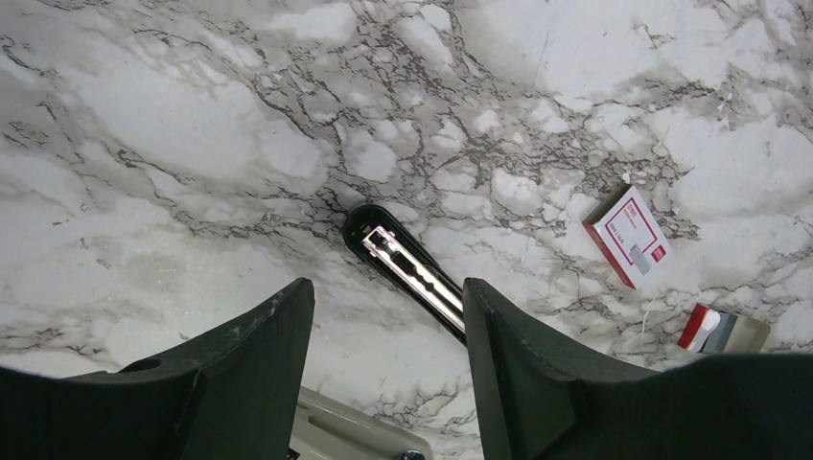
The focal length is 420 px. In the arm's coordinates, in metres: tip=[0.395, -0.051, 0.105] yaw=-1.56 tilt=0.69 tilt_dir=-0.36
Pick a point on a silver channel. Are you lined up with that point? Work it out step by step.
Silver channel: pixel (393, 244)
Spot straight below the gripper: (358, 244)
Error right in the image ≈ 0.018 m
Error up in the image ≈ -0.001 m
Image right, in the arm's axes = (cos(yaw), sin(yaw)) = (cos(-1.56), sin(-1.56)) = (0.011, -1.000)
Image up, in the arm's axes = (-sin(yaw), cos(yaw)) = (1.000, 0.011)
Move = error right × image right + error up × image up = 0.018 × (0.011, -1.000) + (-0.001) × (1.000, 0.011) = (-0.001, -0.018) m
Target = tip + move = (0.395, -0.051) + (-0.001, -0.018) = (0.394, -0.069) m
Length of the move = √((-0.001)² + (-0.018)²) = 0.018 m
Lined up (within 0.02 m)? 0.018 < 0.02, so yes
